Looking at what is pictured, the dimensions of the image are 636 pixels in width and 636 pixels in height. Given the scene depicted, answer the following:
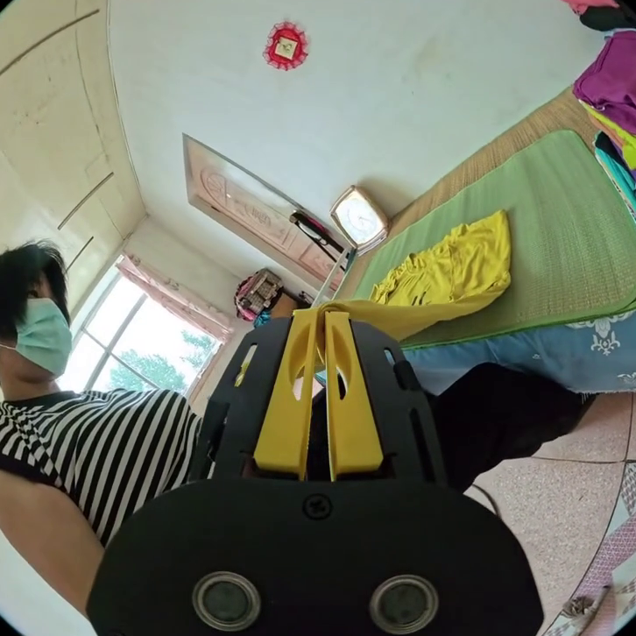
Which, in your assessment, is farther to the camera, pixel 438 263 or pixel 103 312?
pixel 103 312

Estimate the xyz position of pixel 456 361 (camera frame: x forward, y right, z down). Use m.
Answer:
(0.516, 0.322, 0.101)

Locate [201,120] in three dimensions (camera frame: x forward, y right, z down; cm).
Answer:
(132.2, -84.5, -141.5)

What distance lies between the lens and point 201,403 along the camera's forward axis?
300.4 centimetres

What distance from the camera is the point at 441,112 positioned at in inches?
30.64

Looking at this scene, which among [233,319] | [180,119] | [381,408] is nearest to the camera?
[381,408]

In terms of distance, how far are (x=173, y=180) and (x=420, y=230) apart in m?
2.506

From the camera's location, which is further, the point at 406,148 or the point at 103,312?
the point at 103,312

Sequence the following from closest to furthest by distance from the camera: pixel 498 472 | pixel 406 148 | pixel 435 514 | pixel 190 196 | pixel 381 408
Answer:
pixel 435 514
pixel 381 408
pixel 498 472
pixel 406 148
pixel 190 196

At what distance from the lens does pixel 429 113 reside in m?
0.809

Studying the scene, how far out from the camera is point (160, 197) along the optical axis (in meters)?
2.517

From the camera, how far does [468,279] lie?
0.545 m

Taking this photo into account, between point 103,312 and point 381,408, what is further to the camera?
point 103,312

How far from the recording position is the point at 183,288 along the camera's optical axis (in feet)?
9.978

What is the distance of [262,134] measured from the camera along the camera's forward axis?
129.1cm

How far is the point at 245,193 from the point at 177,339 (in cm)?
222.6

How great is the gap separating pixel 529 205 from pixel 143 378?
3.963m

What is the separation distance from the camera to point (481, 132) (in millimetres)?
761

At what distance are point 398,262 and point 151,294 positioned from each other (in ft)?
10.315

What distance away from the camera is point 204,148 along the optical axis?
158.4 cm

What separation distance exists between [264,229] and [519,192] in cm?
217.4

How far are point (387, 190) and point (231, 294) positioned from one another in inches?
102.04

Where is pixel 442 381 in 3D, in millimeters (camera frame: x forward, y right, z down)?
(598, 332, 169)
